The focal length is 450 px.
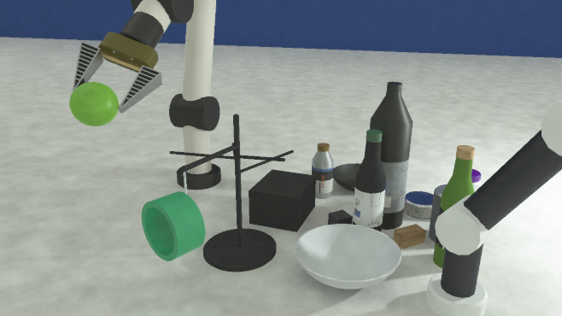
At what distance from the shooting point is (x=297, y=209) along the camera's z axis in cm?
93.0

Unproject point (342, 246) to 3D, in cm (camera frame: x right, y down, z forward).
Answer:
(11.9, 17.3, 86.7)

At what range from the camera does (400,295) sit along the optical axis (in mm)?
743

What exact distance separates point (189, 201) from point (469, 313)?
1.506 ft

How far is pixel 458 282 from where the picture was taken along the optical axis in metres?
0.674

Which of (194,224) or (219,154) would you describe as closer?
(194,224)

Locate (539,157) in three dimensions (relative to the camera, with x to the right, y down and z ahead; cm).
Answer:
(32.7, 0.0, 54.3)

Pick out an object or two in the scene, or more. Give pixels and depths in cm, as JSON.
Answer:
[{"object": "can", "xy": [418, 204], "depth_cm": 98.9}, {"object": "bottle", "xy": [394, 151], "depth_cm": 89.2}]

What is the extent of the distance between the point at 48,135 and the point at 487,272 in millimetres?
1429

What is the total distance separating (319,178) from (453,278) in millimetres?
461

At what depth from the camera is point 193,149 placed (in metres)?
1.138

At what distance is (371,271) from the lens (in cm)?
80.4

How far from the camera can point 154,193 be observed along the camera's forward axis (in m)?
1.135

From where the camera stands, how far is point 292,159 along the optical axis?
53.68 inches

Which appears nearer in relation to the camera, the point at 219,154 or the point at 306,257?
the point at 219,154

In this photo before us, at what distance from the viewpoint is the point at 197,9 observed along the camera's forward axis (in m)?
1.074

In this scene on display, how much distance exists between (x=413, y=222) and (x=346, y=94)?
4.446 feet

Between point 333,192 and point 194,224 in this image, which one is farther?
point 333,192
